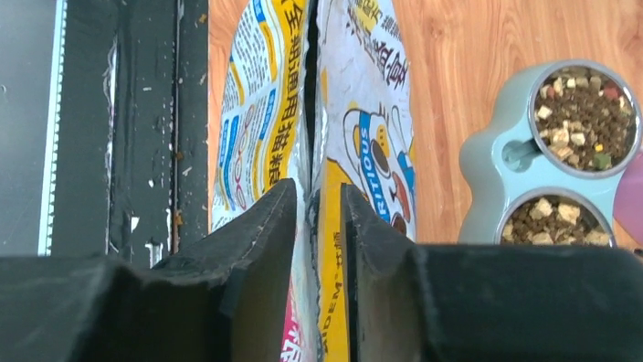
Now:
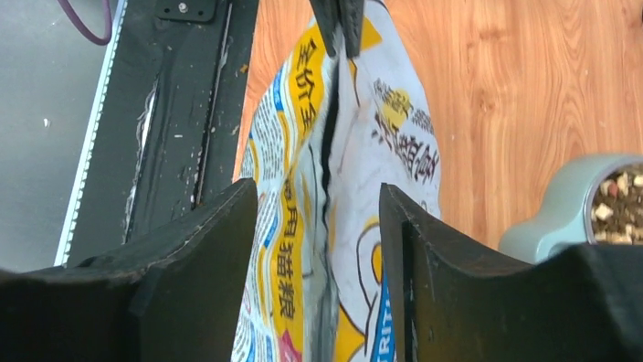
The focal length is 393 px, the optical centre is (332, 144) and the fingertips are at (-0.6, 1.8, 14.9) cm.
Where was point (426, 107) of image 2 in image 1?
[393, 14]
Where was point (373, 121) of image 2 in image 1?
[346, 14]
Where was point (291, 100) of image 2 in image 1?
[274, 6]
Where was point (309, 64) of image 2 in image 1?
out of view
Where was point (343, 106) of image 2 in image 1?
out of view
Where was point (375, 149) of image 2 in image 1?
[349, 38]
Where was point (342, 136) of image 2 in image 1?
[323, 20]
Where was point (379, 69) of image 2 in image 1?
out of view
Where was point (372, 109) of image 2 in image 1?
[346, 2]
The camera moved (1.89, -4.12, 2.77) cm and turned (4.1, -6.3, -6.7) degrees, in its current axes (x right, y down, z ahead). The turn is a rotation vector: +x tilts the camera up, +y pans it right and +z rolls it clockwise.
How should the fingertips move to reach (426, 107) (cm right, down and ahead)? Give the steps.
Match in image 1: (393, 14)
Lens distortion: small
Without the rotation = (393, 14) rotated by (-4.1, 6.3, 6.7) degrees = (450, 52)
Parallax in y = 52 - 107 = -55 px
Pixels from centre = 52 - 144 = -92 px
Depth = (focal length × move down - pixels from centre × move ahead) / parallax = (393 × (-4.12) - (-92) × 2.77) / (-55) = (-1619.16 - (-254.84)) / (-55) = -1364.32 / (-55) = 24.8 cm
Right of the camera = (x - centre x) × depth / focal length = (426 - 332) × 24.8 / 393 = 5.9 cm
Down from the camera = (y - centre y) × depth / focal length = (107 - 144) × 24.8 / 393 = -2.3 cm
Offset = (right, down, depth) - fingertips = (5.9, -2.3, 24.8) - (-0.6, 1.8, 14.9) = (6.5, -4.1, 9.9) cm
Would the fingertips close on that exact spot? no
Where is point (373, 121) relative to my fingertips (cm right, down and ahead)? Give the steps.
Match in image 1: (346, 14)
Lens distortion: small
Without the rotation = (346, 14) rotated by (-4.1, 6.3, 6.7) degrees = (402, 48)
Parallax in y = 48 - 121 = -73 px
Pixels from centre = 48 - 144 = -96 px
Depth = (focal length × move down - pixels from centre × move ahead) / parallax = (393 × (-4.12) - (-96) × 2.77) / (-73) = (-1619.16 - (-265.92)) / (-73) = -1353.24 / (-73) = 18.5 cm
Right of the camera = (x - centre x) × depth / focal length = (373 - 332) × 18.5 / 393 = 1.9 cm
Down from the camera = (y - centre y) × depth / focal length = (121 - 144) × 18.5 / 393 = -1.1 cm
Offset = (right, down, depth) - fingertips = (1.9, -1.1, 18.5) - (-0.6, 1.8, 14.9) = (2.5, -2.9, 3.6) cm
Would the fingertips close on that exact spot? no
